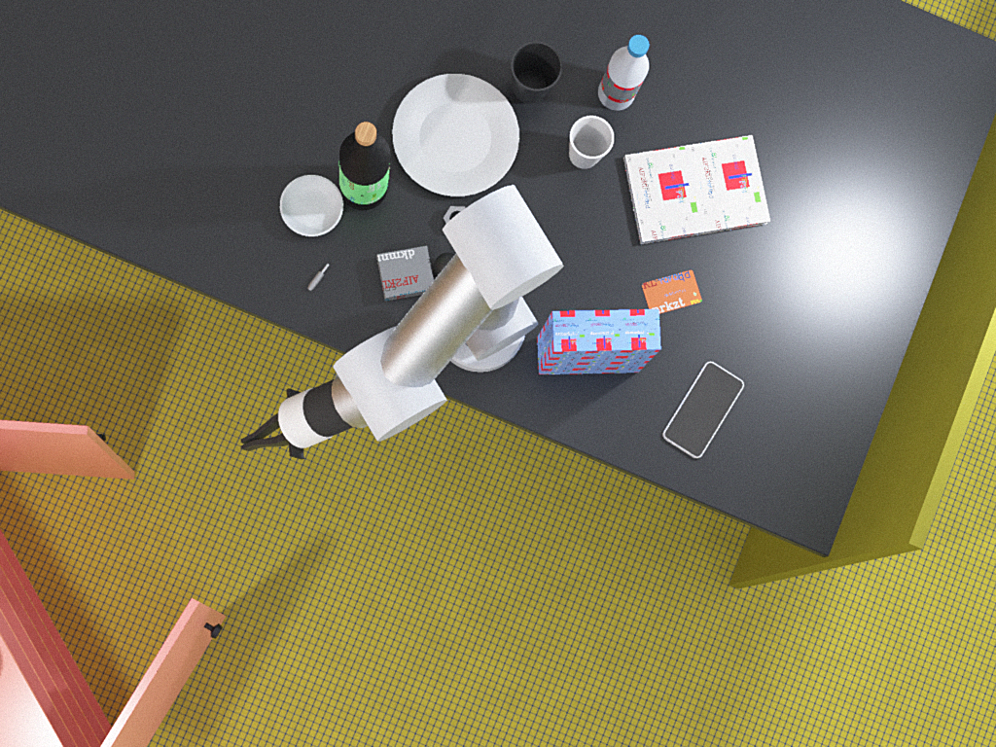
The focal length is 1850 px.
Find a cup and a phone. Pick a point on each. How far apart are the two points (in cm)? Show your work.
Cup: at (589, 141), depth ≈ 296.0 cm
Phone: at (703, 409), depth ≈ 290.3 cm
Difference across the image ≈ 46.4 cm
Depth difference = 296.0 - 290.3 = 5.7 cm
Total distance = √(difference across the image² + depth difference²) = √(46.4² + 5.7²) = 46.7 cm
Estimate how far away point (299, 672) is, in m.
3.52
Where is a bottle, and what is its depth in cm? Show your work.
Location: (364, 168)
Opposite edges: (339, 166), (389, 166)
Size in pixels = 389 - 339 = 50 px
True size ≈ 7.3 cm
Depth = focal length × true size / size in pixels = 1850 × 7.3 / 50 = 270.1 cm
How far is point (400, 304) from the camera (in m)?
2.90
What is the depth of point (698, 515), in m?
3.63
